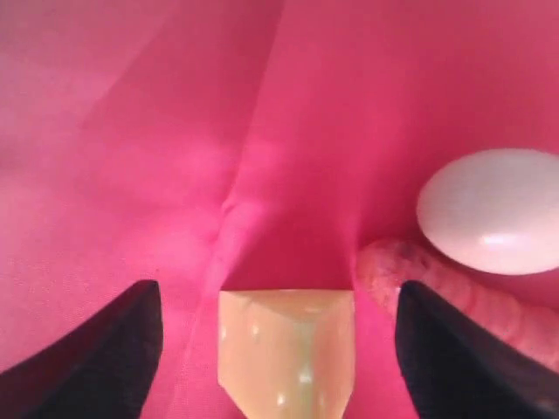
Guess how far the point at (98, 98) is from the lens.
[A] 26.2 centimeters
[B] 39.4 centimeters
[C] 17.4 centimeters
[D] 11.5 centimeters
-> [C] 17.4 centimeters
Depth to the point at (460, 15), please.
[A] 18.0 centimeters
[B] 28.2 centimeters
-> [A] 18.0 centimeters
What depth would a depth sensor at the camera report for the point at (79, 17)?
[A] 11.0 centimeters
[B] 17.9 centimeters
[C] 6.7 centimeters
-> [B] 17.9 centimeters
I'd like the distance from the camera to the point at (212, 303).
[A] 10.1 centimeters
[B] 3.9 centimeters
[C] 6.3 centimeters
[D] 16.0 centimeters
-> [D] 16.0 centimeters
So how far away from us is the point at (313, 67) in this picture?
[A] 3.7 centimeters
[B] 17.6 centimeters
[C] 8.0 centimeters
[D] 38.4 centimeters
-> [B] 17.6 centimeters
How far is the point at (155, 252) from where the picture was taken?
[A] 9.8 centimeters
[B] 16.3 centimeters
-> [B] 16.3 centimeters
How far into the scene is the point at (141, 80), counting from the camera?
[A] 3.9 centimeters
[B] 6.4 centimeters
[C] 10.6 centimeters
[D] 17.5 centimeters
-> [D] 17.5 centimeters
